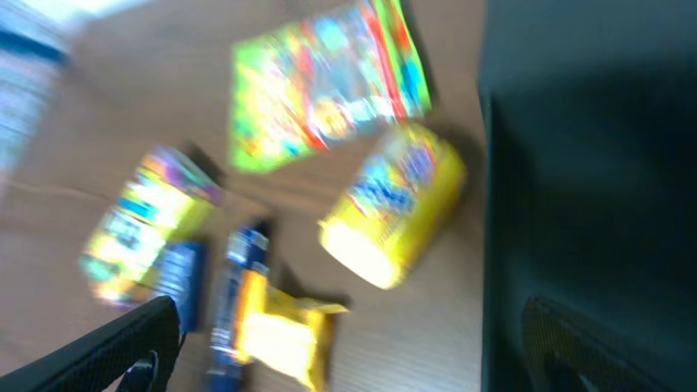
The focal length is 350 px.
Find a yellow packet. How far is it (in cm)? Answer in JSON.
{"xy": [289, 335], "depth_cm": 23.3}
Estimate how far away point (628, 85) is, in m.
0.162
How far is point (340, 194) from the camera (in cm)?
28.9
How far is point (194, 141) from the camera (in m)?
0.394
